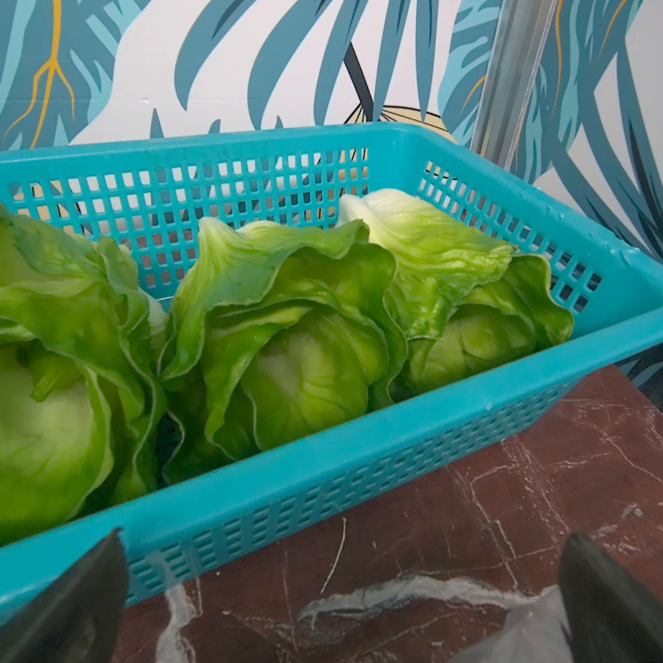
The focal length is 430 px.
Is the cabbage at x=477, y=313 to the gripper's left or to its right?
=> right
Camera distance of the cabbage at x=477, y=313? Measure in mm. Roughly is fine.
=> around 218 mm
